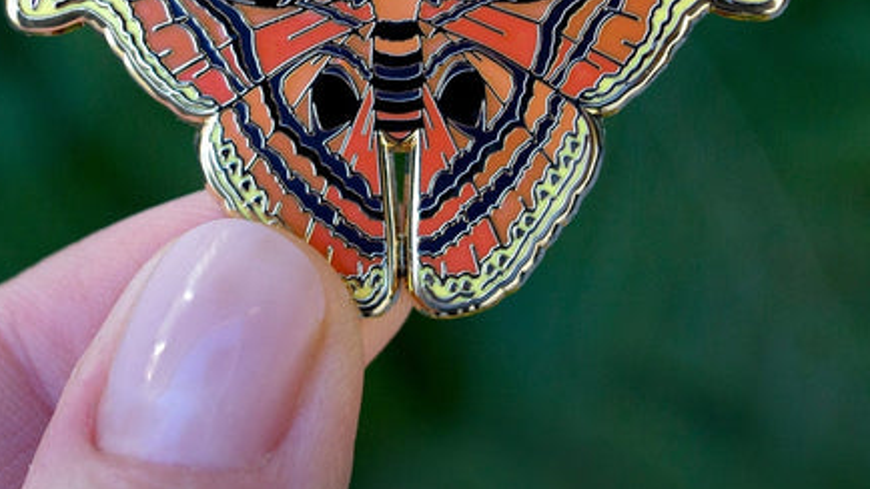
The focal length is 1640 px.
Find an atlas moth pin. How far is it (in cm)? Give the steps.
Location: (399, 63)
Endpoints: (15, 21), (772, 15)
Size in pixels = √((772 − 15)² + (21 − 15)²) = 757 px
Physical size ≈ 4.9 cm
Depth = focal length × physical size / size in pixels = 1640 × 4.9 / 757 = 10.6 cm
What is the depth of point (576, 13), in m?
0.11
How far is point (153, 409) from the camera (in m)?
0.10
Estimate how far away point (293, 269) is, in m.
0.10
